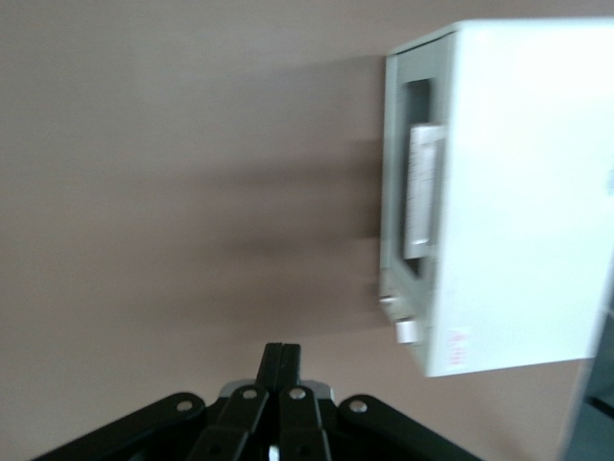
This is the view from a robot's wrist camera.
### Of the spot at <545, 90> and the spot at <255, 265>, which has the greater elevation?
the spot at <545, 90>

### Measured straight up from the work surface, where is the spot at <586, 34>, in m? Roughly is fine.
around 0.21 metres

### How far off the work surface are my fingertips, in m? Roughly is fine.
around 0.39 metres

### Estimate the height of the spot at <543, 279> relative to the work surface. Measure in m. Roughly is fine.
around 0.21 metres

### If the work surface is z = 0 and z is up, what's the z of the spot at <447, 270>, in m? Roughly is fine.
around 0.20 metres

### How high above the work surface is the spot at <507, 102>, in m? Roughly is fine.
around 0.21 metres

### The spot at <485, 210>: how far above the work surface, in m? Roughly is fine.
around 0.21 metres

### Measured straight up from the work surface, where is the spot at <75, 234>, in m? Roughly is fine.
around 0.00 metres

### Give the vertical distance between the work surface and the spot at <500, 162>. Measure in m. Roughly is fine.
around 0.21 metres

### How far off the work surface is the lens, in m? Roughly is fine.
around 0.52 metres

